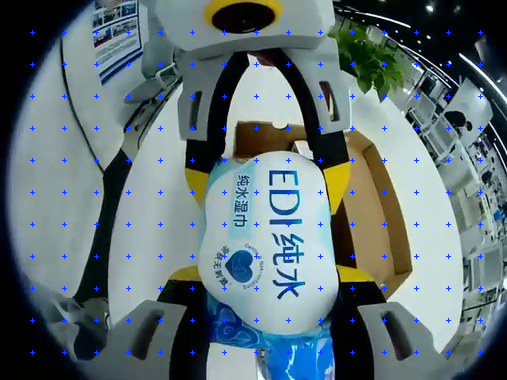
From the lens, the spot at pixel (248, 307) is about 66 millimetres away.
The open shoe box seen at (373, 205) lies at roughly 261 millimetres from the camera.
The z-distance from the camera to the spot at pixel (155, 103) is 1411 millimetres.
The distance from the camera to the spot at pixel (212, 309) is 67 millimetres.
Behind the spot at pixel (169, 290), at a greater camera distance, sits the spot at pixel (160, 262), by 163 millimetres.
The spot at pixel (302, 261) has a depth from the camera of 77 millimetres.
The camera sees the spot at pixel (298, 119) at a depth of 438 millimetres.
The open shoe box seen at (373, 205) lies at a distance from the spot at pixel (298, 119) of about 313 millimetres.
